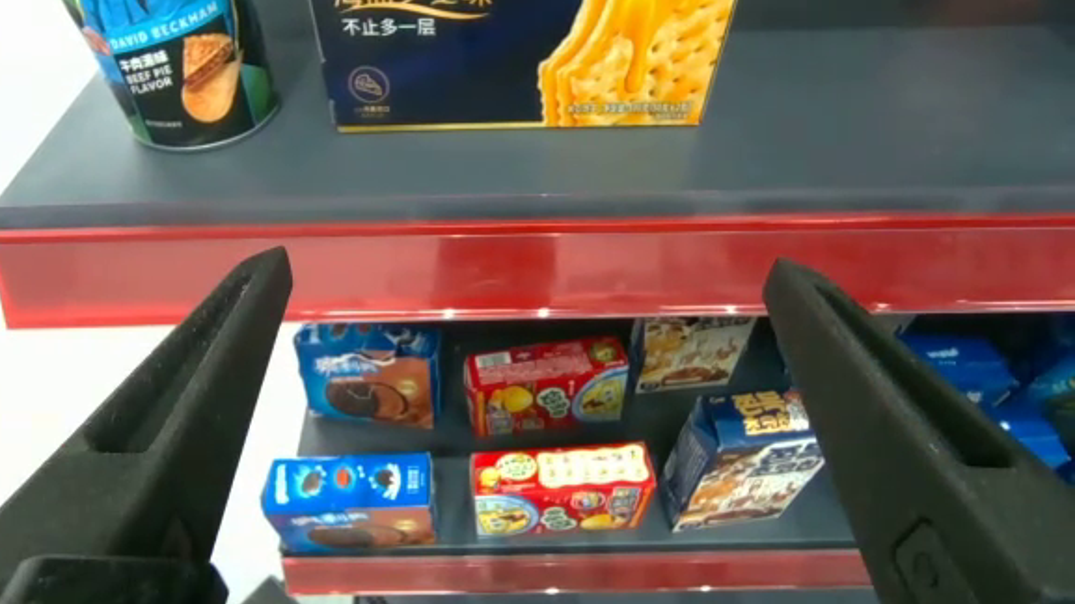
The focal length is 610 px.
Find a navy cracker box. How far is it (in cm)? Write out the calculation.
Position in the image: (468, 47)
Edges: (321, 48), (720, 48)
Apparent size = 720 − 321 = 399 px
Physical size ≈ 17.3 cm
Depth = focal length × physical size / apparent size = 610 × 17.3 / 399 = 26.4 cm
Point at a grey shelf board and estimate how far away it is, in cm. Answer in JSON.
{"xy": [891, 107], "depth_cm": 30.7}
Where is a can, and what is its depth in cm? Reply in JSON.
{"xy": [166, 21], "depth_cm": 23.7}
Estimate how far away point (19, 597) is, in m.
0.061
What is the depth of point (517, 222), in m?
0.246
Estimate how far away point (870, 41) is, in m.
0.339
